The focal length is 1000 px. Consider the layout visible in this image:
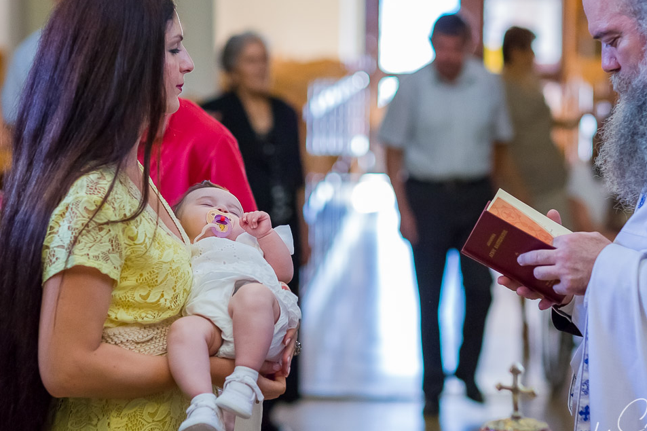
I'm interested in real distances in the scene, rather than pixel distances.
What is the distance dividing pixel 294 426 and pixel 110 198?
362 cm

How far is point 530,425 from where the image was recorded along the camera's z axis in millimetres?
1244

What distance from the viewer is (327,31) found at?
14905 mm

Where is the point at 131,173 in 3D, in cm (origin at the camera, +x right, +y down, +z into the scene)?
(-35, -8, 184)

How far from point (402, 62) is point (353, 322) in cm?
1095

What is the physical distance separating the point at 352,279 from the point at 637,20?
689 centimetres

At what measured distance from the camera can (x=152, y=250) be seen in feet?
5.82

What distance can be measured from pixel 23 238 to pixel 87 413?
0.35 metres

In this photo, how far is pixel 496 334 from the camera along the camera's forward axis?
7.05 meters

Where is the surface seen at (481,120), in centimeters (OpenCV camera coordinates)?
(85, -52, 538)

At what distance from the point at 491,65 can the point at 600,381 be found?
616 inches

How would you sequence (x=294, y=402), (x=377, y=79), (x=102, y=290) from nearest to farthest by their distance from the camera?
(x=102, y=290)
(x=294, y=402)
(x=377, y=79)

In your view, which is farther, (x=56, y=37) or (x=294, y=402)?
(x=294, y=402)

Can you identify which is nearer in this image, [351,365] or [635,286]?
[635,286]

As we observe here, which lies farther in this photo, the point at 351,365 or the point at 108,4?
the point at 351,365

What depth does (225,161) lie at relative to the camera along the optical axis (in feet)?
7.99

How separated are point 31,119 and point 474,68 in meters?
4.05

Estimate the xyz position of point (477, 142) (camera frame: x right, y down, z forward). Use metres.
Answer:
(0.83, -0.40, 5.35)

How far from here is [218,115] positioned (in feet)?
15.7

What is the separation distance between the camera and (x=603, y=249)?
199cm

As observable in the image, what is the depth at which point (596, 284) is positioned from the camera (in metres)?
1.93

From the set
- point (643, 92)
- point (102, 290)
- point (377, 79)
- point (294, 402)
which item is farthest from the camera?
point (377, 79)

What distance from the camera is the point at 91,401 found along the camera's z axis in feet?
5.98
